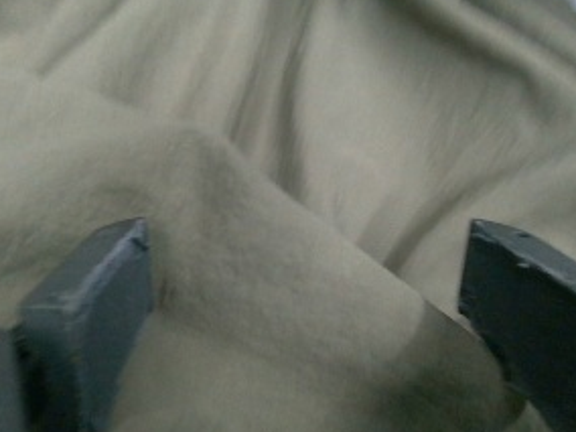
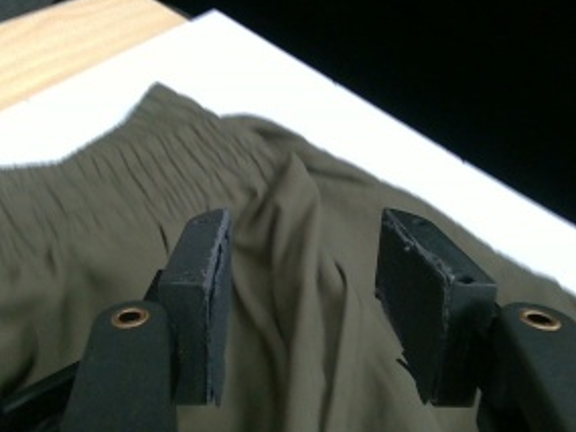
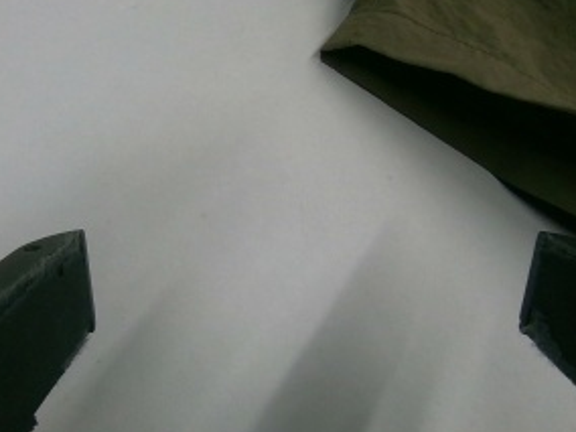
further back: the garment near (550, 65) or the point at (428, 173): The garment near (550, 65)
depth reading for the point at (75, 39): 165 mm
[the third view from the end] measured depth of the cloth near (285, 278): 106 mm
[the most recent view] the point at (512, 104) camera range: 193 mm
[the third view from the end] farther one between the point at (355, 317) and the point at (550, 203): The point at (550, 203)
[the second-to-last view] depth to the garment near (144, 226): 209 mm
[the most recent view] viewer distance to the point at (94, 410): 104 mm
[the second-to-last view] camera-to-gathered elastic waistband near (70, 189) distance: 209 mm
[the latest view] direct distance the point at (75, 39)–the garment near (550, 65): 206 mm
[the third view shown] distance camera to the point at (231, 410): 114 mm
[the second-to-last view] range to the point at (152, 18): 384 mm
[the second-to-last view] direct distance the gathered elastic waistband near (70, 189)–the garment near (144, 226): 41 mm
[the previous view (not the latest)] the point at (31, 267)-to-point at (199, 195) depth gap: 48 mm
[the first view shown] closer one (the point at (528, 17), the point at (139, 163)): The point at (139, 163)
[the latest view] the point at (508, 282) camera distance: 162 mm
